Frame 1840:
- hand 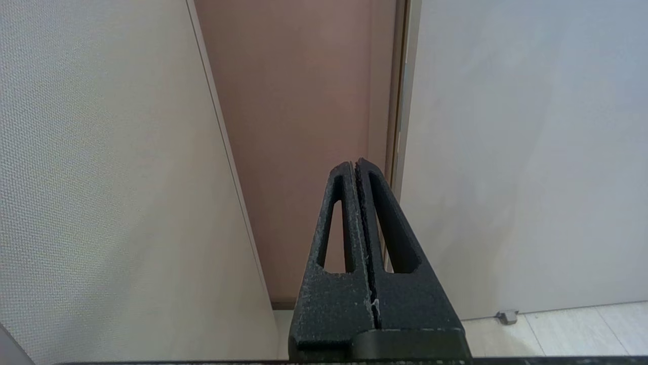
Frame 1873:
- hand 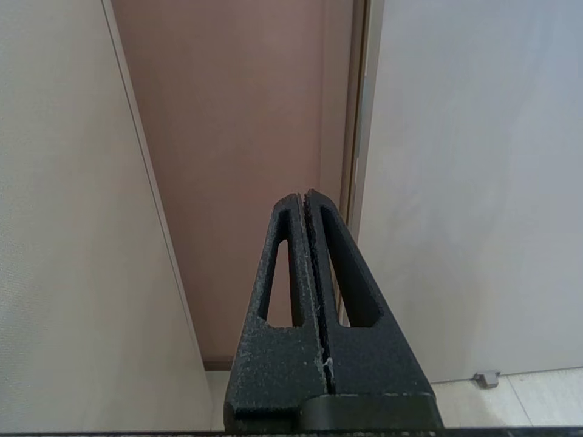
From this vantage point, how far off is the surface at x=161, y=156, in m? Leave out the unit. 0.631
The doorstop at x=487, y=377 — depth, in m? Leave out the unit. 0.870
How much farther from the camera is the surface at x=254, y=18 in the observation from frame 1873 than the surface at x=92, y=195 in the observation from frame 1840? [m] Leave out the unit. 0.269
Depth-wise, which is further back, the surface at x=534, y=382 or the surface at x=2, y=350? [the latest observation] surface at x=534, y=382
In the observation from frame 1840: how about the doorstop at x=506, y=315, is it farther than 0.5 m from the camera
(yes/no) Yes.
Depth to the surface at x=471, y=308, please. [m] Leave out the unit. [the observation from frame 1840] 0.854
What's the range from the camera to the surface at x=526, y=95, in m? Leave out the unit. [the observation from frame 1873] 0.509
